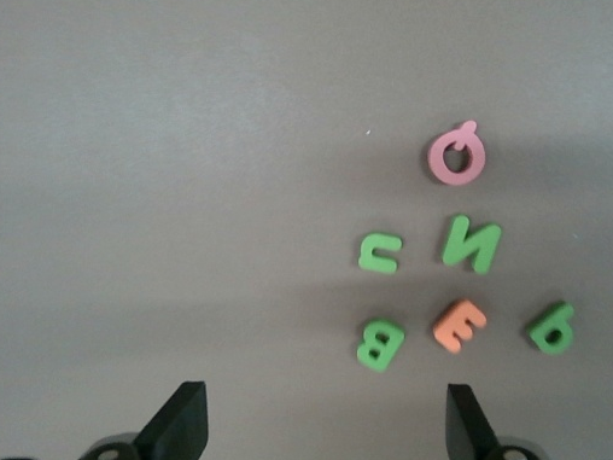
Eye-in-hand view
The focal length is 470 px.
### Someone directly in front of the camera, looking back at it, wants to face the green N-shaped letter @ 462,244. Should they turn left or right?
Left.

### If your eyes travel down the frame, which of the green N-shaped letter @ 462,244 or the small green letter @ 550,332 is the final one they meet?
The small green letter.

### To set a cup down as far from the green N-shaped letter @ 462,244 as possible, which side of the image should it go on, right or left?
Left.

